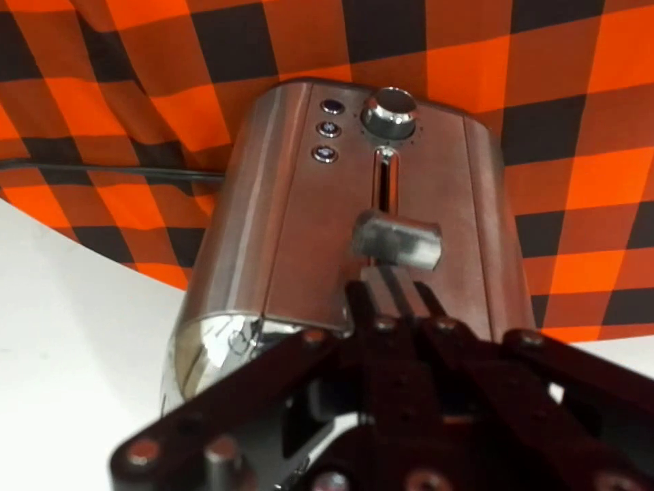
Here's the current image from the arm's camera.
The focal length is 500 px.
**For my lab report, what is the width of the round knob, in millimeters?**
about 24 millimeters

